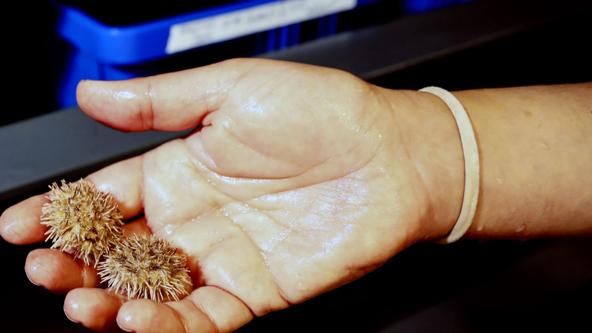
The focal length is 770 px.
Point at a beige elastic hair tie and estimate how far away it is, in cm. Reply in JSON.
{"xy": [468, 165], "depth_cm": 32.8}
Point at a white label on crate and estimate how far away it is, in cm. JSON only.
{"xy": [260, 18], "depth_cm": 38.3}
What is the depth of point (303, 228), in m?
0.33
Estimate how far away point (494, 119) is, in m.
0.34
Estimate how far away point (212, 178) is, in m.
0.34
